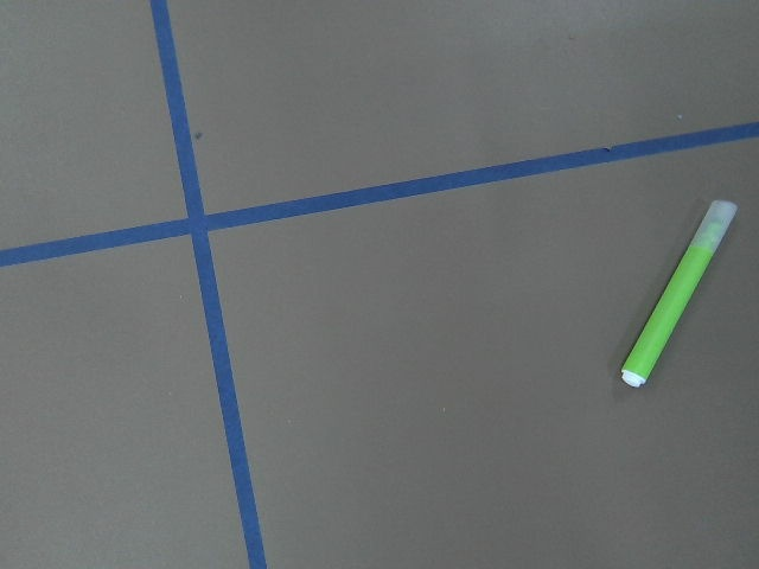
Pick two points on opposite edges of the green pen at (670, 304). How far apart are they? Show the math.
Physical size ≈ 13.6 cm
Edge pixels: (628, 384), (727, 201)
Size in the image = √((727 - 628)² + (384 - 201)²) = 208 px
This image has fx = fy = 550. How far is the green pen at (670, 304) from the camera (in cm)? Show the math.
Distance = focal length · physical size / size in the image = 550 · 13.6 / 208 = 36.0 cm
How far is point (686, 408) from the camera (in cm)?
36.2
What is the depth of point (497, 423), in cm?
35.3
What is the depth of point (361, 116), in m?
0.35
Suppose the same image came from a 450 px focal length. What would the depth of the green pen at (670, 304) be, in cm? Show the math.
Distance = focal length · physical size / size in the image = 450 · 13.6 / 208 = 29.4 cm
